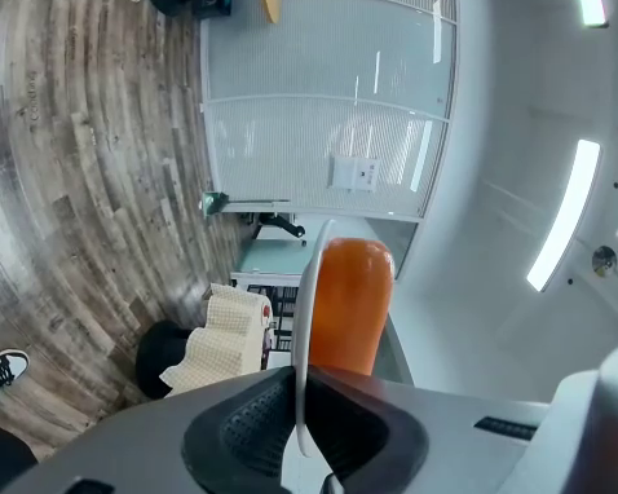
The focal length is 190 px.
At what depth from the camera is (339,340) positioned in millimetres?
101

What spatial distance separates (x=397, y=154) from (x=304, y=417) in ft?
6.548

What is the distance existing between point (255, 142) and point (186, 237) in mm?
985

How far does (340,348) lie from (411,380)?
193.7 cm

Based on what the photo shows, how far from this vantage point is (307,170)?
172.3 cm

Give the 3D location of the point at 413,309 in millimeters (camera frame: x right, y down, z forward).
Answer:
(1285, 743, 2163)

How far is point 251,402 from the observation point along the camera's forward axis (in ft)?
0.201

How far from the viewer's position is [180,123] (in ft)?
3.740

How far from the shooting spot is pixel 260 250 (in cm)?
276.9

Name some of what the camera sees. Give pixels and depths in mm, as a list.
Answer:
- carrot (349, 304): 101 mm

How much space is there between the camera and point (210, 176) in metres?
1.677

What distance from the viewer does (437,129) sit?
1511mm

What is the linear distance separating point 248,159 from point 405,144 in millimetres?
1402

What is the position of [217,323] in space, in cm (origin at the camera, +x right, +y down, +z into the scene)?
(-40.0, 33.2, 76.1)

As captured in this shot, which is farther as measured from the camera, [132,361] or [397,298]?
[397,298]

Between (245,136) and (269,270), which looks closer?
(245,136)

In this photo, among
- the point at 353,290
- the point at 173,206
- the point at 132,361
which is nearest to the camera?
the point at 353,290

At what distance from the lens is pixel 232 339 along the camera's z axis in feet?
2.264
